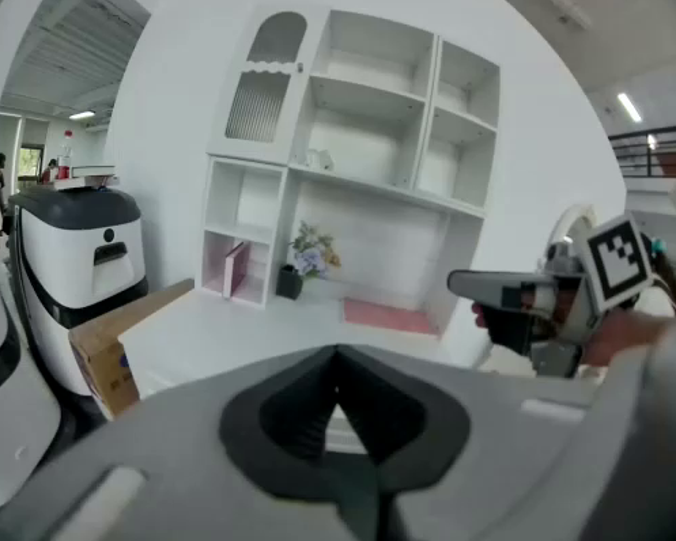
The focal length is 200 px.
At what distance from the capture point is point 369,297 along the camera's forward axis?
0.977 meters

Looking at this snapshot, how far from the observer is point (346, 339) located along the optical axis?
699 millimetres

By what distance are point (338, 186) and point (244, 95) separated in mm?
505

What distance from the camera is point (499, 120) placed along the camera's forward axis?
536 mm

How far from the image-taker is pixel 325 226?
886 millimetres

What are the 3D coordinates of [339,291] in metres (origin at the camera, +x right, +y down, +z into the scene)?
(0.007, 0.099, 0.965)

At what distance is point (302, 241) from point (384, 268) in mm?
397

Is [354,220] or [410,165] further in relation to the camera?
[354,220]

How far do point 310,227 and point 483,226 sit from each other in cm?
68.7

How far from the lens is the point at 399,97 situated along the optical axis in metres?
0.530

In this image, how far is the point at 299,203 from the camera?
851mm

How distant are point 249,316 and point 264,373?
0.662 metres

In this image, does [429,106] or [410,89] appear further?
[410,89]

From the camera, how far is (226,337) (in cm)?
54.3

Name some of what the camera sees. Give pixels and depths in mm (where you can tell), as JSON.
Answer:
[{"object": "pink book", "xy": [237, 265], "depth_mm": 735}, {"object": "potted flower", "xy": [309, 257], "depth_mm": 726}, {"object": "flat pink mat", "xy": [388, 316], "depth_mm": 891}, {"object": "cardboard box", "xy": [114, 341]}]

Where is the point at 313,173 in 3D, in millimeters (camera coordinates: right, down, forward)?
(-78, -315, 614)

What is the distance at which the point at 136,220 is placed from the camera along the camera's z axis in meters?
0.668

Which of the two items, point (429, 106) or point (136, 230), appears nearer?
point (429, 106)
